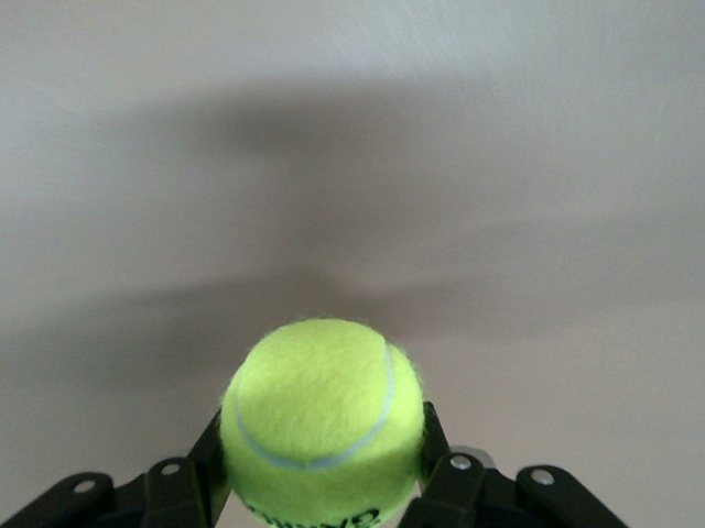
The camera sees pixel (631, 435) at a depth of 26.5 cm.
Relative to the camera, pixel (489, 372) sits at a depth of 24.9 cm.
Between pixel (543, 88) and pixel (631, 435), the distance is 22.0 cm.
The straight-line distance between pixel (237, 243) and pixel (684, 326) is 24.7 cm.
